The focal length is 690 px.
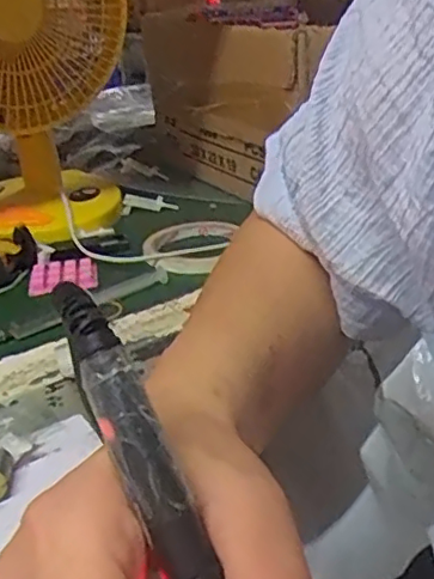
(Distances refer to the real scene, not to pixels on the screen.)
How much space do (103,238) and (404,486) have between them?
1.327 ft

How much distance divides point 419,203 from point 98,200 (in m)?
0.51

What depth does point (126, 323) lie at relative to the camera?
508 mm

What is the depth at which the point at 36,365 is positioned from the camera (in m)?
0.46

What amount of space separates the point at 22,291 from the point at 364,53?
401 millimetres

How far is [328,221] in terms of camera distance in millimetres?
329

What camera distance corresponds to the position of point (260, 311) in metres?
0.32

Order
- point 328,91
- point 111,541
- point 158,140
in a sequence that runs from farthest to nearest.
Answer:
point 158,140 > point 328,91 > point 111,541

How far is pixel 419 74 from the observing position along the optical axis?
0.870ft

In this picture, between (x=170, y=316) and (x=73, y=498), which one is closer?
(x=73, y=498)

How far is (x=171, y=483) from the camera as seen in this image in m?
0.17

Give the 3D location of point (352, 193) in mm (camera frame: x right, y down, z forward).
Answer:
(63, -45, 328)

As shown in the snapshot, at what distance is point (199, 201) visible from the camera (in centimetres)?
75.1

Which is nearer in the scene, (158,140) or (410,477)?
(410,477)

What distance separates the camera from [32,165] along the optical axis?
76.9 centimetres

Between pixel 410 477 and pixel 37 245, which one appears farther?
pixel 410 477

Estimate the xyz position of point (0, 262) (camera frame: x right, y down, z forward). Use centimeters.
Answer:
(-19.1, -2.4, 59.8)

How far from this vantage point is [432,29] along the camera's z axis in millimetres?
255

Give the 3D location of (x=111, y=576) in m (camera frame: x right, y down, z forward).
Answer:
(-0.024, 0.065, 0.158)

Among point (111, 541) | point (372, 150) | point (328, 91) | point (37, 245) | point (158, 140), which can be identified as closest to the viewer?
point (111, 541)

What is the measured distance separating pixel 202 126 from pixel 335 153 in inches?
17.23

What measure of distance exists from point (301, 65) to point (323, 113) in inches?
11.84

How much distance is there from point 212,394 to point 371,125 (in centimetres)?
12.9
